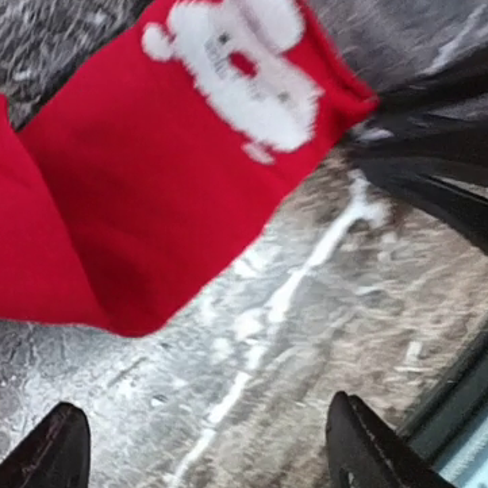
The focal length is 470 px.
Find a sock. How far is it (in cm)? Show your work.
Pixel: (93, 216)
Edge pixels: (65, 85), (181, 306)
Apparent size = sqrt((181 - 65)^2 + (306 - 85)^2) = 250 px
Physical size ≈ 7.9 cm
Depth = focal length * physical size / apparent size = 470 * 7.9 / 250 = 14.9 cm
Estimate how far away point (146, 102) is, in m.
0.146
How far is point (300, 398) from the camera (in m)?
0.172
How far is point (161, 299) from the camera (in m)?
0.142
